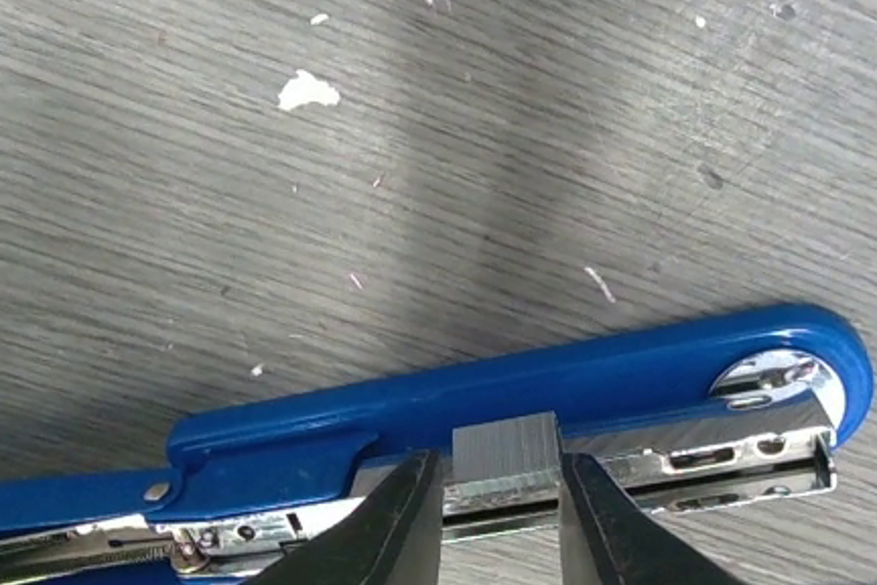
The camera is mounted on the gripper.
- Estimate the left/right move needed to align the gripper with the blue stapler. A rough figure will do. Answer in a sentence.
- I'd say 4 cm right.
